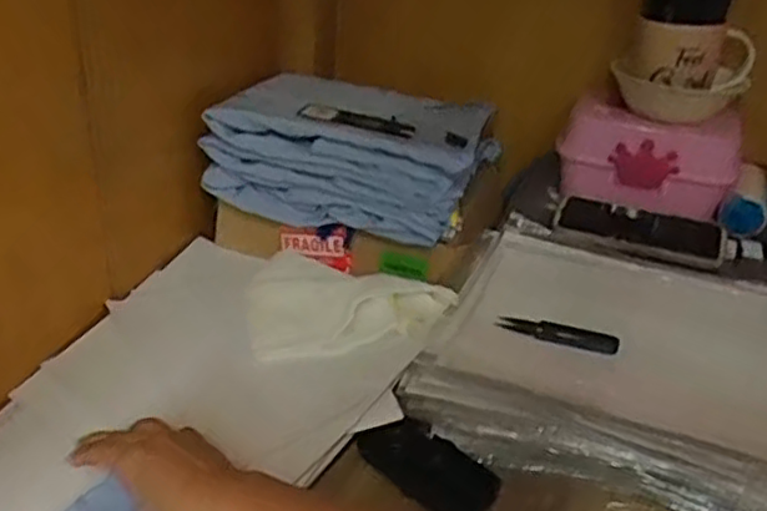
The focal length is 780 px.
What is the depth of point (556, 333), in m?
0.656
